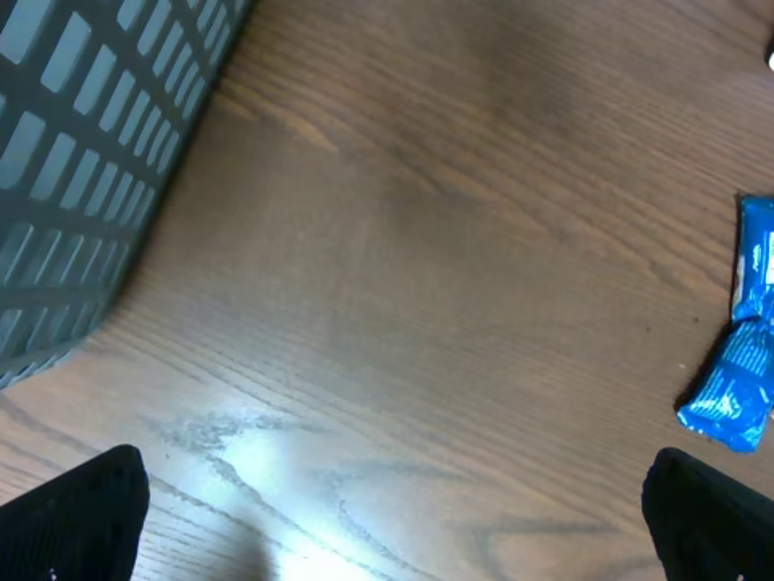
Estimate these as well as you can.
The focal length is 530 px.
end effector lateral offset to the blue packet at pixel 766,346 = right by 26.8 centimeters
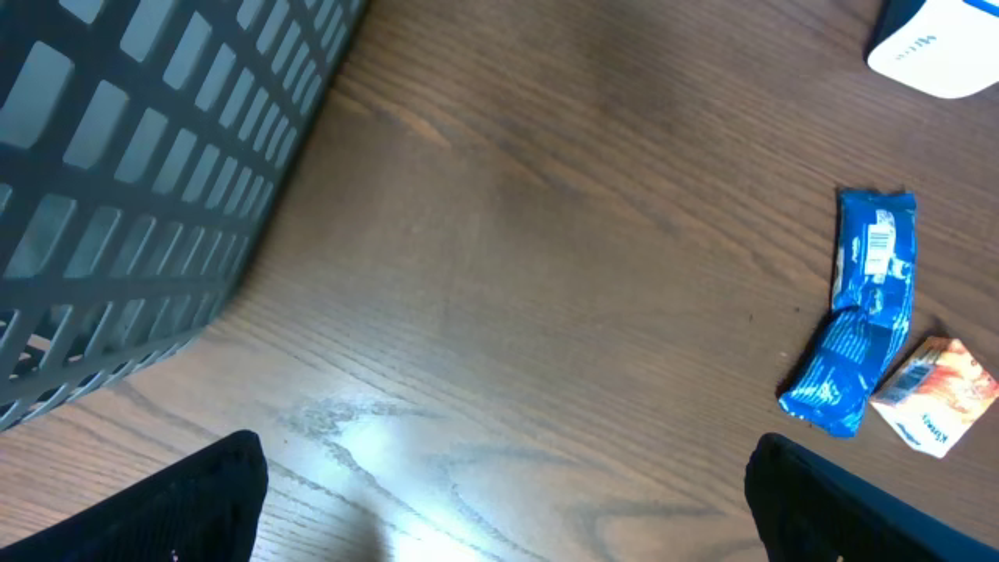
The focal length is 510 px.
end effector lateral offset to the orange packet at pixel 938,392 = right by 31.7 centimeters
